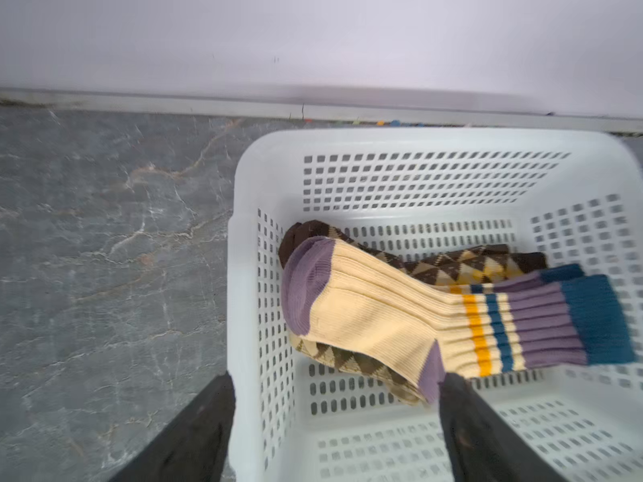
(1) If the tan argyle sock at pixel (343, 358) and the dark brown-yellow argyle sock at pixel (464, 268) were both pushed rightward across the camera's view, which of the dark brown-yellow argyle sock at pixel (464, 268) or the tan argyle sock at pixel (343, 358) would be in the lead?
Solution: the dark brown-yellow argyle sock
(2) A bar sliding in from the left side of the image would reach which one last, the tan argyle sock at pixel (343, 358) or the dark brown-yellow argyle sock at pixel (464, 268)?
Solution: the dark brown-yellow argyle sock
